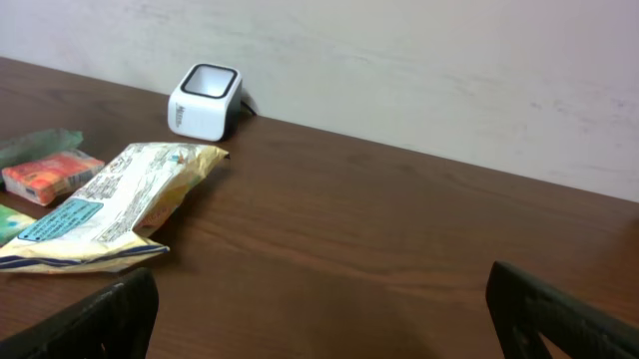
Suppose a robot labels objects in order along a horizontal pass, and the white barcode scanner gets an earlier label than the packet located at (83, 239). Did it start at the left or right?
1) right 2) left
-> 1)
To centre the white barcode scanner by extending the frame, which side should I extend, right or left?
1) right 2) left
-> 2)
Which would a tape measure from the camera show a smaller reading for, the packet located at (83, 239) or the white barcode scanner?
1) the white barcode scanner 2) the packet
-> 2)
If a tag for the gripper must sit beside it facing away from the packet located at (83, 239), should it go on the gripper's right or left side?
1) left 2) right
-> 2)
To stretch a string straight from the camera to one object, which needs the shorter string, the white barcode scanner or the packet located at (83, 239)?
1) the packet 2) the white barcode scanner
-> 1)
